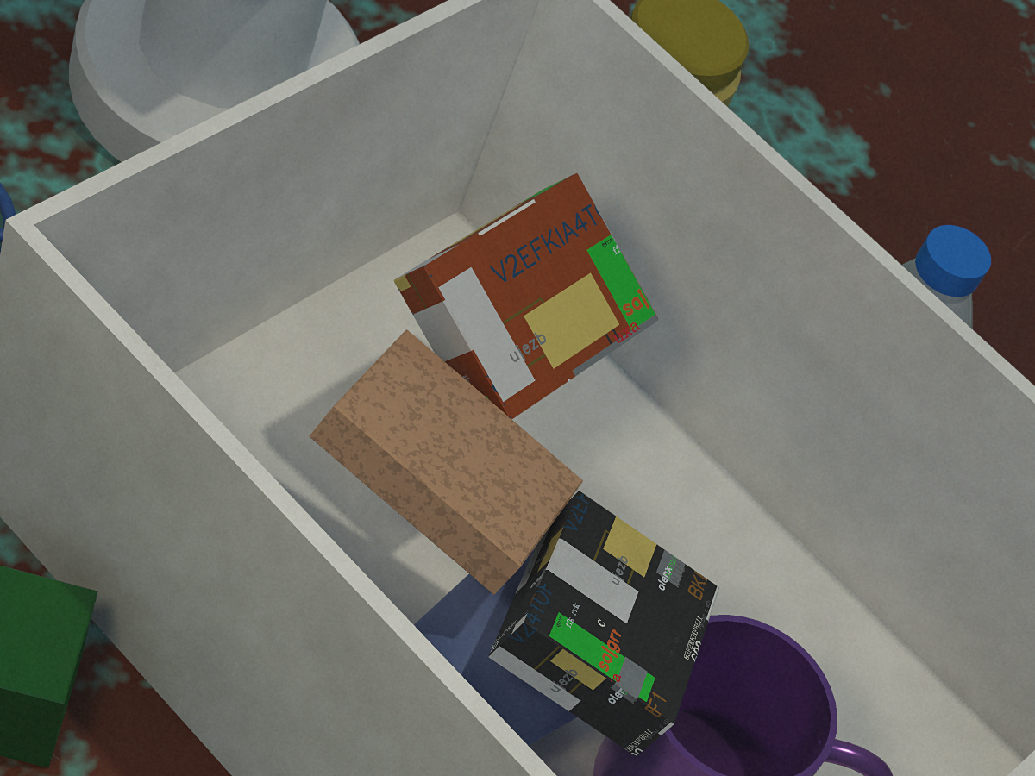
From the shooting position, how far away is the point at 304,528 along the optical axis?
843mm

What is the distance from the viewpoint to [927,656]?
1091mm

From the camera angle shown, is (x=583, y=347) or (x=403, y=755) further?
(x=583, y=347)

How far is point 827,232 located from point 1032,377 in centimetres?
25.7

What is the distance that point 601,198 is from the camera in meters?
1.106

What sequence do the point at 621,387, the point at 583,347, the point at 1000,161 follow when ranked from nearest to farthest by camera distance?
the point at 583,347
the point at 621,387
the point at 1000,161

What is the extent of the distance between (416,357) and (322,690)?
14.6 centimetres

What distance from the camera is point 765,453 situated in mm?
1106

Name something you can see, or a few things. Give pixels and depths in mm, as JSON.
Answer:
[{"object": "box", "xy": [529, 297], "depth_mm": 978}]

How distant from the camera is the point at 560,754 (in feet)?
3.322

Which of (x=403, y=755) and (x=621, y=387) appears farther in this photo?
(x=621, y=387)

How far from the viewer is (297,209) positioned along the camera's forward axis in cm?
104.8

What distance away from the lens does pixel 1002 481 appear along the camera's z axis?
39.67 inches

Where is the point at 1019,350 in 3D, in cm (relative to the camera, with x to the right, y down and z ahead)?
(25.8, -1.9, 123.4)

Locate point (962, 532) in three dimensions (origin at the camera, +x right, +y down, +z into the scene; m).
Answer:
(0.192, 0.062, 1.039)

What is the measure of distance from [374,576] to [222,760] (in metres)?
0.115

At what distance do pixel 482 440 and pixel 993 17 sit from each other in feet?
1.912

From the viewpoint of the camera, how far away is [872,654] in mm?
1088
